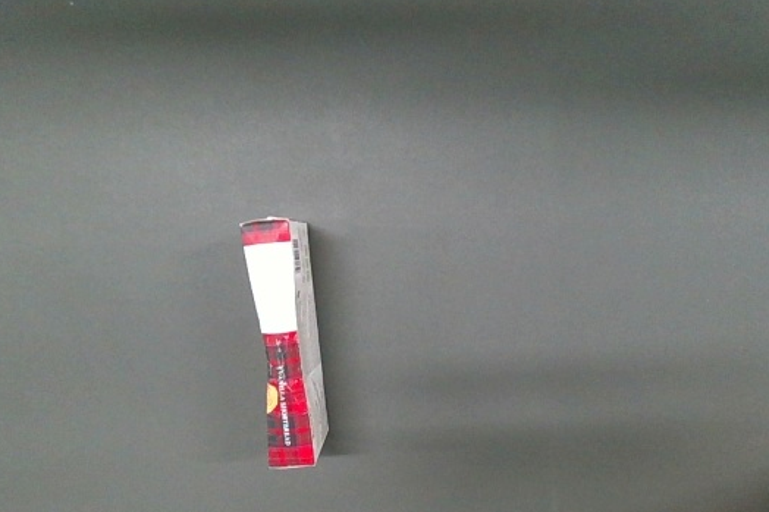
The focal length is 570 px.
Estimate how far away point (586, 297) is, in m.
0.524
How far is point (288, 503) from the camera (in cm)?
56.5
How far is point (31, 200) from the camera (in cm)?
50.4
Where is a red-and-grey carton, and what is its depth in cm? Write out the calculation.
Position in the image: (286, 344)
Opposite edges: (272, 217), (300, 466)
Apparent size = √((300 - 272)² + (466 - 217)²) = 251 px
True size ≈ 21.2 cm
Distance from the camera = focal length · true size / apparent size = 570 · 21.2 / 251 = 48.1 cm
